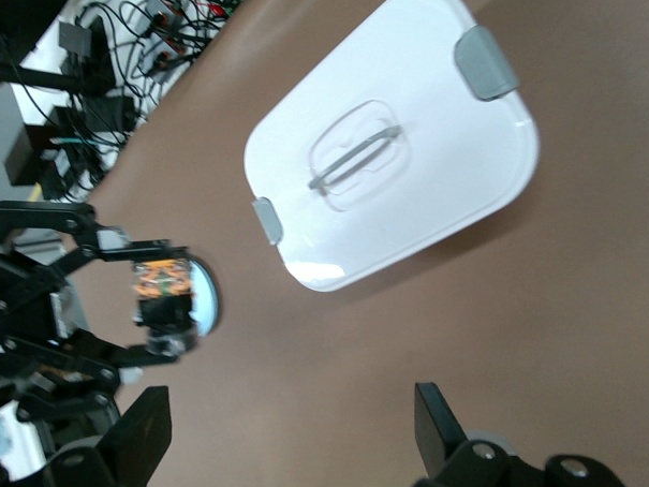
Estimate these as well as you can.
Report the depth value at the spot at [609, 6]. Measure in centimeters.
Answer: About 43.4cm
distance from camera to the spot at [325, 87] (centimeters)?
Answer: About 47.5cm
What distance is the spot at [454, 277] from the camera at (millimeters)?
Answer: About 577mm
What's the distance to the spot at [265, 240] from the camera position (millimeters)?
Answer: About 781mm
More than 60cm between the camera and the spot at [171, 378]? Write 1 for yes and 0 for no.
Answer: 1
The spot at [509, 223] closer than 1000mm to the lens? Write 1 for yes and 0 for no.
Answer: 1
